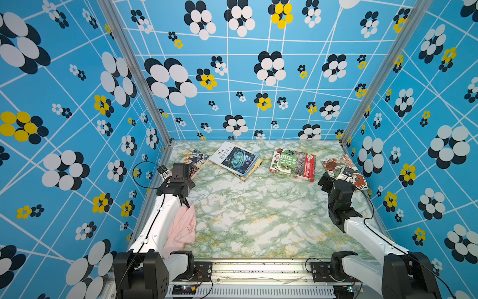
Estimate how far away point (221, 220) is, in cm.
89.0
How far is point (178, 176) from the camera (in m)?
0.635
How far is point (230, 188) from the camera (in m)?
1.001
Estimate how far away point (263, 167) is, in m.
1.086
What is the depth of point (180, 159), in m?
1.124
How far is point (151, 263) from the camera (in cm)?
38.8
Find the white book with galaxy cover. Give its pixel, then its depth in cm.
(240, 161), 110.0 cm
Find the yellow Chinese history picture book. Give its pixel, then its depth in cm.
(244, 178), 102.8 cm
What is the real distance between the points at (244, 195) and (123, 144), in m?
0.622
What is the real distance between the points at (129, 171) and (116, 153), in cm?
12.8
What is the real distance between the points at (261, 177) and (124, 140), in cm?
70.3
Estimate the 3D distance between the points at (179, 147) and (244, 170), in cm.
46.6
